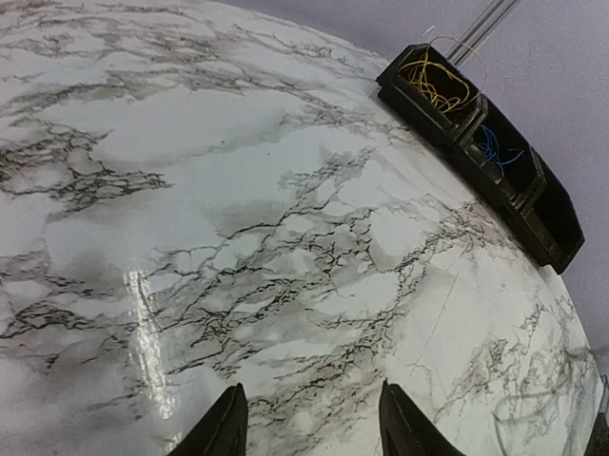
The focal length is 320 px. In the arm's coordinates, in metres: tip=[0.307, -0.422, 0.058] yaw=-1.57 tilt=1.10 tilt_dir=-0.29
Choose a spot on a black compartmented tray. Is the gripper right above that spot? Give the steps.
Black compartmented tray: pixel (441, 128)
Going straight down, the gripper lands at: (256, 407)
Error right in the image ≈ 0.188 m
Error up in the image ≈ 0.289 m
Image right, in the arm's axes = (cos(yaw), sin(yaw)) = (cos(-1.57), sin(-1.57)) = (0.001, -1.000)
Image up, in the arm's axes = (-sin(yaw), cos(yaw)) = (1.000, 0.001)
Move = error right × image right + error up × image up = 0.188 × (0.001, -1.000) + 0.289 × (1.000, 0.001) = (0.289, -0.188) m
Target = tip + move = (0.307, -0.422) + (0.289, -0.188) = (0.596, -0.610) m
Distance to move = √(0.289² + (-0.188)²) = 0.345 m
Lined up (within 0.02 m)? 0.345 ≥ 0.02, so no
